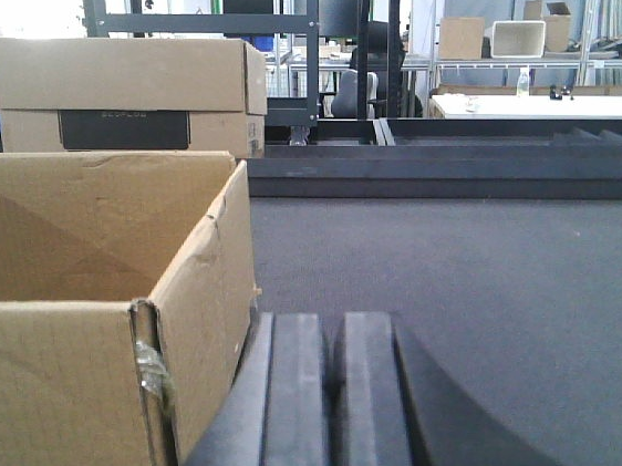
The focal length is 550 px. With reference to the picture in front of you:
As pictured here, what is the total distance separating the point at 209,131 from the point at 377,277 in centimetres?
52.4

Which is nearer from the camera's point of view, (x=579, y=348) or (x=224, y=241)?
(x=224, y=241)

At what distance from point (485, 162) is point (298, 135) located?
35.05 inches

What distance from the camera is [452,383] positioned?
0.289 feet

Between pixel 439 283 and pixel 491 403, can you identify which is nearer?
pixel 491 403

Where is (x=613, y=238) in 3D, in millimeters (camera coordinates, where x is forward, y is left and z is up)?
(848, -470, -8)

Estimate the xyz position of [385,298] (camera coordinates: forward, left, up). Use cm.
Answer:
(69.3, -9.4, -8.2)

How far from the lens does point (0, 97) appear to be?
3.481 feet

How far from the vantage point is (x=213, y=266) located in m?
0.407

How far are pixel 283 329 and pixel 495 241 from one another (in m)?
0.804

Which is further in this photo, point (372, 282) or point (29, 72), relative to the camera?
point (29, 72)

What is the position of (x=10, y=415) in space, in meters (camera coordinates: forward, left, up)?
(0.299, 0.157, -0.095)

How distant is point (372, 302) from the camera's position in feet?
2.245

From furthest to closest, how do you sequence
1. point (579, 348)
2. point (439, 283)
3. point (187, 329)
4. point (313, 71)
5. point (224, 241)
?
point (313, 71) > point (439, 283) > point (579, 348) > point (224, 241) > point (187, 329)

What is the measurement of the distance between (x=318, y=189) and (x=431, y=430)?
3.261 feet

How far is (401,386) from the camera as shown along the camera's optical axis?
0.278ft

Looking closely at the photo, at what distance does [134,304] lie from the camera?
0.278m

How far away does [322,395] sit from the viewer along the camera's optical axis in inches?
3.29

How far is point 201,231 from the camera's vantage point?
387mm

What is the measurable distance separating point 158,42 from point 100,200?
0.563 m

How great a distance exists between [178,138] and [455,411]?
1080 mm

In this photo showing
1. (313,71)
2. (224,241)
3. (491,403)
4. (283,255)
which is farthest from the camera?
(313,71)

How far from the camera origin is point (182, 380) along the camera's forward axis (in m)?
0.327
